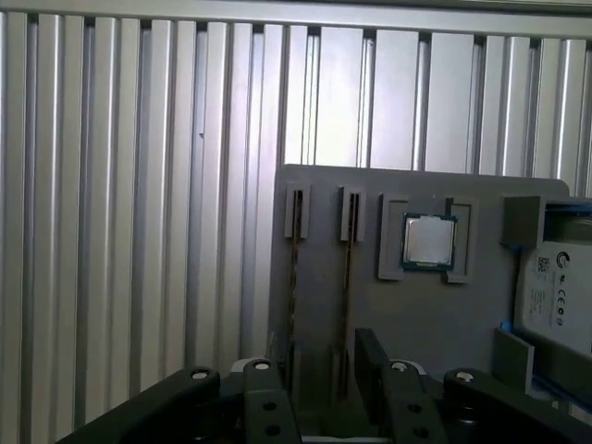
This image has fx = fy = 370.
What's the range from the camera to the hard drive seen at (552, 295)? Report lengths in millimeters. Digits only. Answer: 216
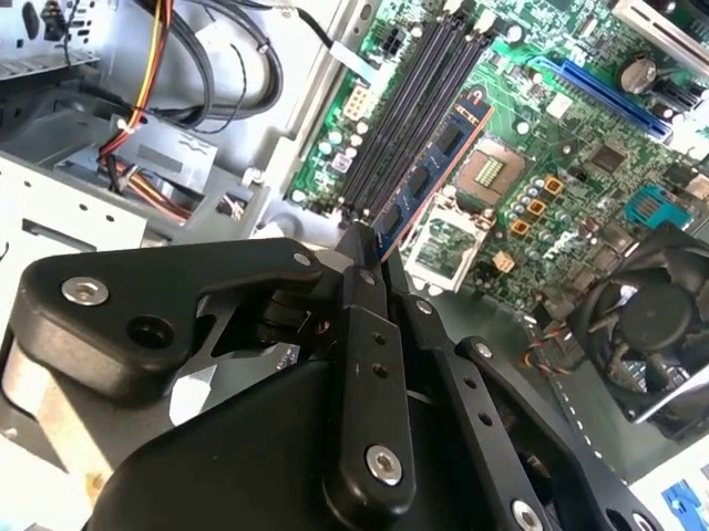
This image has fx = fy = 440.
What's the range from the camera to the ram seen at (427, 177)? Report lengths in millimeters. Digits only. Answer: 138
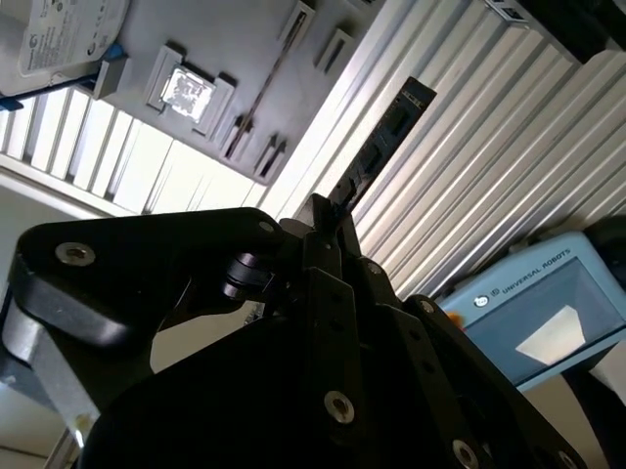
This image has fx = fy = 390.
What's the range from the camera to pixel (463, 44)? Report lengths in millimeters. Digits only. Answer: 330
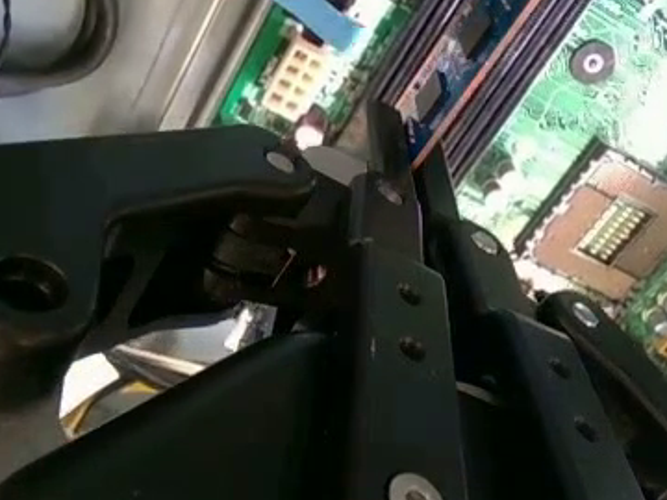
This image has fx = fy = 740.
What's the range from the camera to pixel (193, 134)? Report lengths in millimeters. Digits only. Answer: 106
